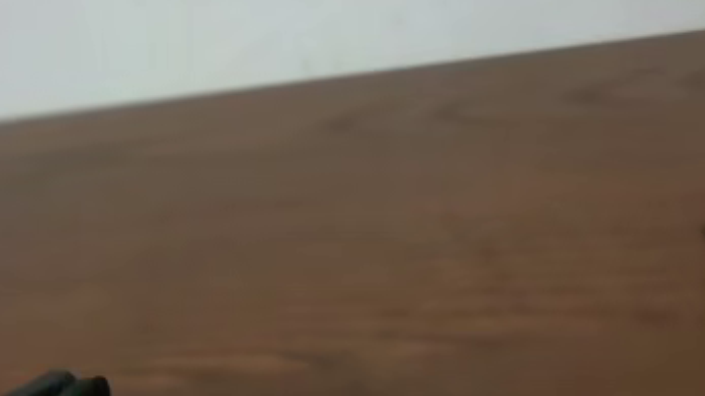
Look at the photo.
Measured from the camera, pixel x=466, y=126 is 50.1 cm away.
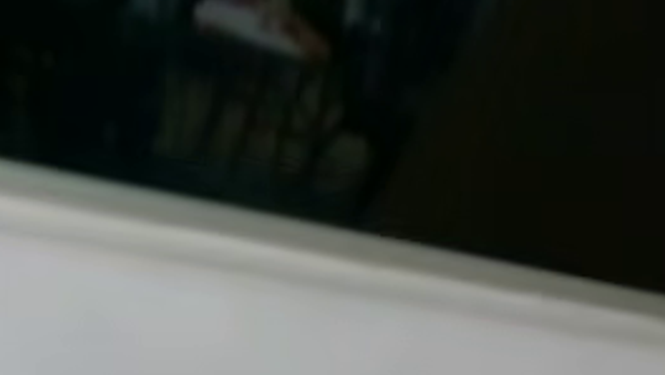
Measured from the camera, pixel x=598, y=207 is 76.8 cm away.
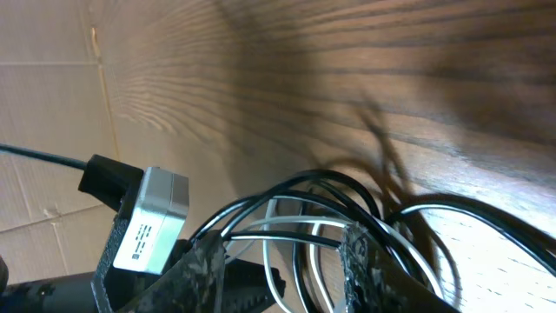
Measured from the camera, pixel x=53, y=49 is 67.1 cm away.
